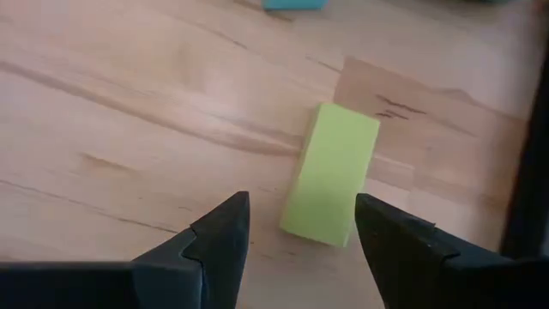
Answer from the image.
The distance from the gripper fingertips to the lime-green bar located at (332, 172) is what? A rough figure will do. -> 2 centimetres.
